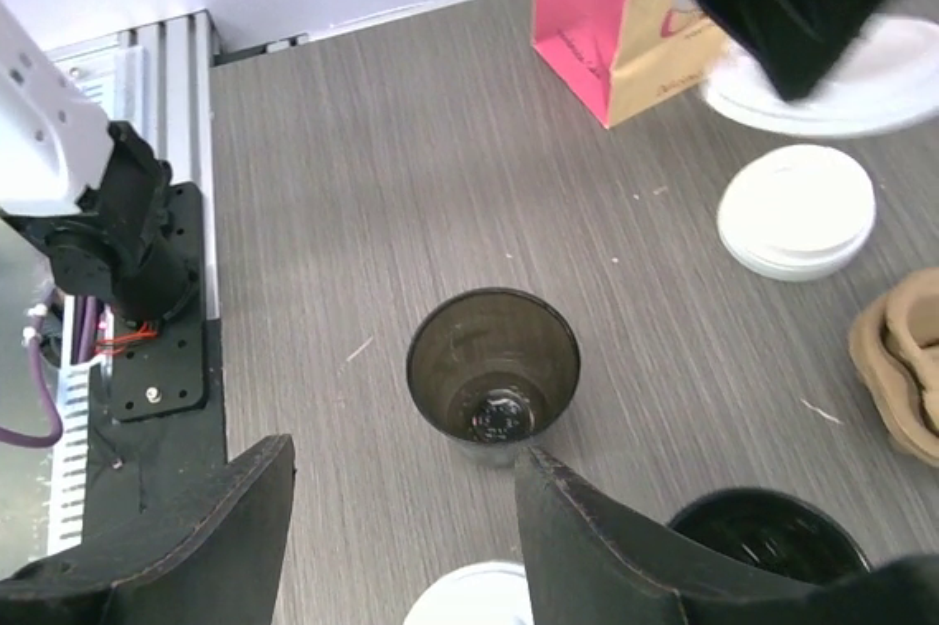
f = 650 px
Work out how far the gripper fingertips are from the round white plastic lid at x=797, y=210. 380 millimetres
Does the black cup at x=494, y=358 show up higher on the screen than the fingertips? yes
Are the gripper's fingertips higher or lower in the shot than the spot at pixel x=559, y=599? higher
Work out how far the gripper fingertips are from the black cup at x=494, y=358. 255 millimetres
